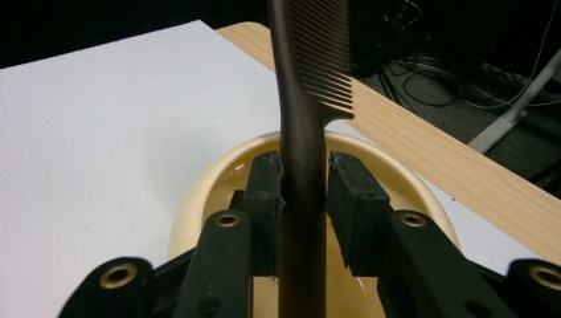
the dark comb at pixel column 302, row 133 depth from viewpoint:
9.0 centimeters
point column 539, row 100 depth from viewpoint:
133.1 centimeters
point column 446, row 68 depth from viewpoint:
149.5 centimeters
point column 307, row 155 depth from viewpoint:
9.1 centimeters
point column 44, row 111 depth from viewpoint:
27.1 centimeters
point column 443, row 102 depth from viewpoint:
140.8 centimeters
